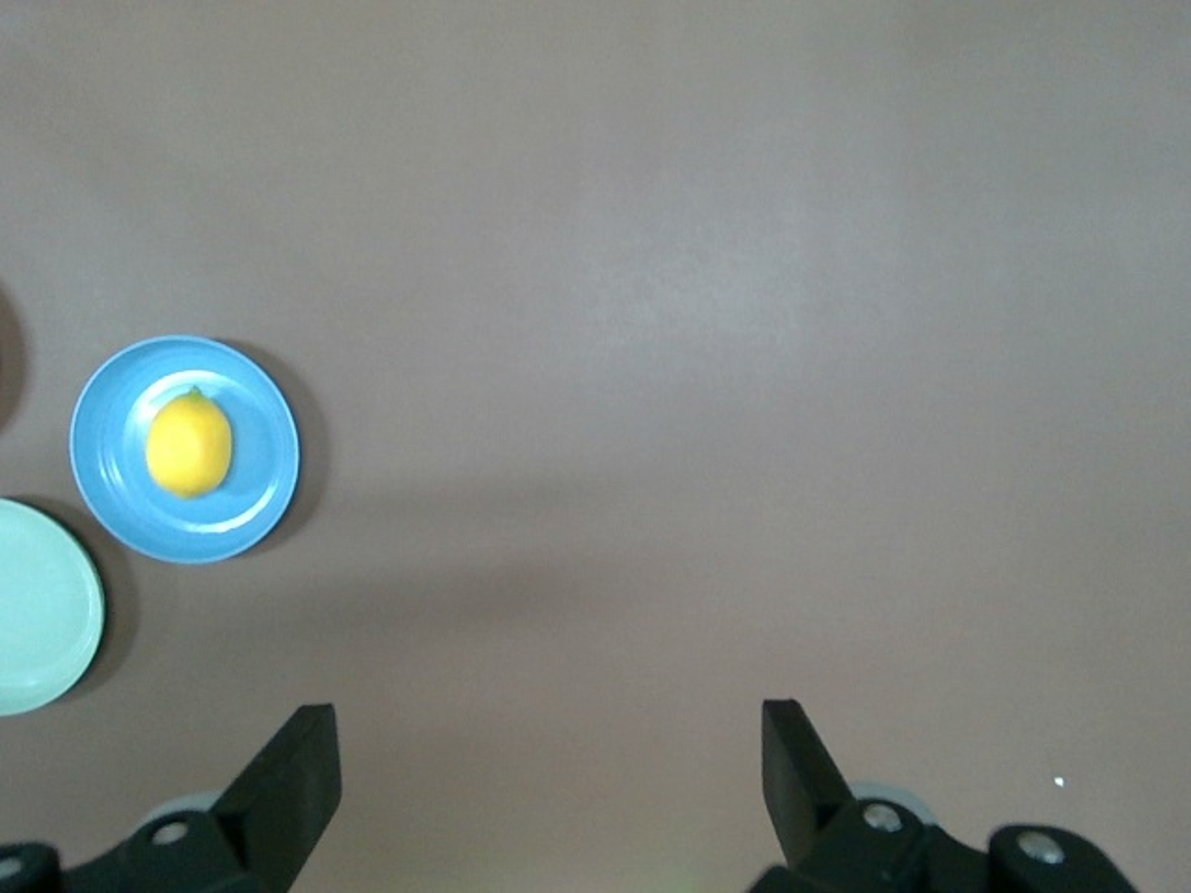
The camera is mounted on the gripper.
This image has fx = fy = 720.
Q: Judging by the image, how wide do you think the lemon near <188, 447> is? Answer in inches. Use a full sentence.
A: The estimated width of the lemon near <188, 447> is 2.9in.
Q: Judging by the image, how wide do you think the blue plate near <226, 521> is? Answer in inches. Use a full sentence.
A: The estimated width of the blue plate near <226, 521> is 7.7in.
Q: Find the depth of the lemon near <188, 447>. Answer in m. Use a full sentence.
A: In this image, the depth of the lemon near <188, 447> is roughly 0.581m.
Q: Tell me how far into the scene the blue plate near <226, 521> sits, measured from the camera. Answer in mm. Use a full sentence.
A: The camera is separated from the blue plate near <226, 521> by 640mm.
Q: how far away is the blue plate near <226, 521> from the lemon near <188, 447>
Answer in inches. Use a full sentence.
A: distance from the lemon near <188, 447> to the blue plate near <226, 521> is roughly 3.5in
